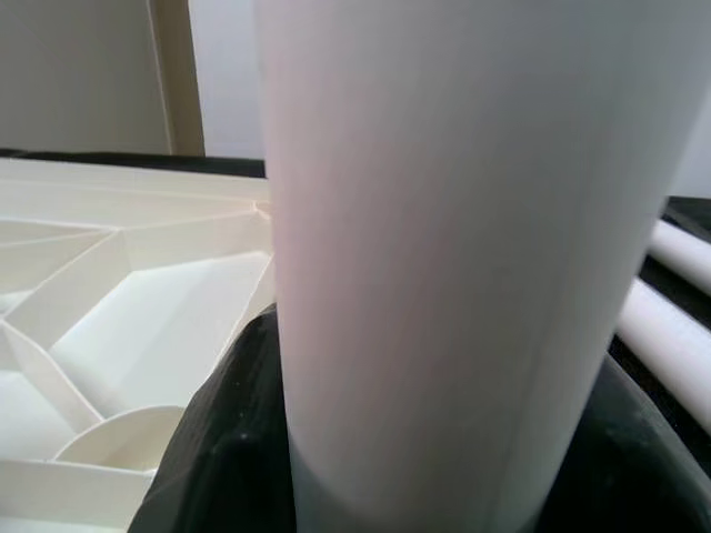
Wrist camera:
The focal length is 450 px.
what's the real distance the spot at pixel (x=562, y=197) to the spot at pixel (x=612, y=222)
The 3D distance between the spot at pixel (x=562, y=197) and the spot at pixel (x=612, y=222) comes to 8 millimeters.

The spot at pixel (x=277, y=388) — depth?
Looking through the camera, the spot at pixel (x=277, y=388) is about 61 millimeters away.

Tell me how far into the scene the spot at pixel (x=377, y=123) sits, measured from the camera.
Seen from the camera, the spot at pixel (x=377, y=123) lies at a depth of 45 millimeters.

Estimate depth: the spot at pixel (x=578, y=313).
In camera coordinates, the spot at pixel (x=578, y=313) has a depth of 54 millimeters.

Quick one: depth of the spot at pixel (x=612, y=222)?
Relative to the camera, the spot at pixel (x=612, y=222) sits at a depth of 50 millimeters.

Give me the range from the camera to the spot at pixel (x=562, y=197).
From the viewpoint of this photo, the spot at pixel (x=562, y=197) is 46 millimeters away.

